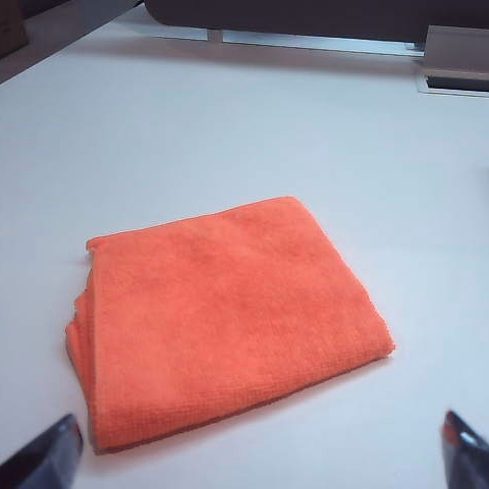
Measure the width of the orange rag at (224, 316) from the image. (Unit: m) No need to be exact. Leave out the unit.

0.16

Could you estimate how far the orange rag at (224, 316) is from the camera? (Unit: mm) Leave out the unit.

258

